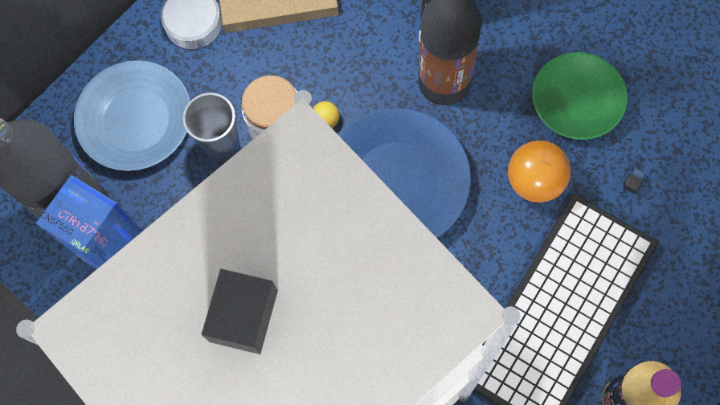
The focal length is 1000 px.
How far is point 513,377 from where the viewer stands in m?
1.293

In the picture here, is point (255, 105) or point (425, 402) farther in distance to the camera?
point (255, 105)

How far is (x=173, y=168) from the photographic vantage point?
141.0cm

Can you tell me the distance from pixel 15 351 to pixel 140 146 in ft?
3.197

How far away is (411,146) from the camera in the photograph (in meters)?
1.403

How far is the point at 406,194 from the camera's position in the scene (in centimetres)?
138.3

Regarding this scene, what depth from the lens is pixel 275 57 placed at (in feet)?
4.770

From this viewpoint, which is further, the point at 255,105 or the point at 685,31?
the point at 685,31

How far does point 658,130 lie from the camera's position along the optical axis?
1401 millimetres

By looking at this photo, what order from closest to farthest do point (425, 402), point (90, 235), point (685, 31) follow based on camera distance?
point (425, 402), point (90, 235), point (685, 31)

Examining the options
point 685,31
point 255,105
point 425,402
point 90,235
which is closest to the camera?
point 425,402

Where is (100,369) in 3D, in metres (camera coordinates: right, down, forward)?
(-0.195, 0.125, 0.753)

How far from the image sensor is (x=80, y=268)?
1.373m

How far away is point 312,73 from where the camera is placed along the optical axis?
144.5cm

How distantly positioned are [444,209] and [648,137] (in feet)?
1.003

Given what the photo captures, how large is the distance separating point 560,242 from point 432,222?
0.567ft

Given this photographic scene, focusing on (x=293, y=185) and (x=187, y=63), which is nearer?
(x=293, y=185)

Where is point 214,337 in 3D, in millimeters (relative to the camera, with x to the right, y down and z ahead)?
(-104, 97, 721)

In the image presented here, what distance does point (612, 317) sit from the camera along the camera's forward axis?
51.72 inches

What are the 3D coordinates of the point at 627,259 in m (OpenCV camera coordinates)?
(0.357, 0.077, 1.335)

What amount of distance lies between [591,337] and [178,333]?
70.4 centimetres

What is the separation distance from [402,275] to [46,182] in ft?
1.901

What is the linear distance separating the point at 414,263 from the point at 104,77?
81.1cm
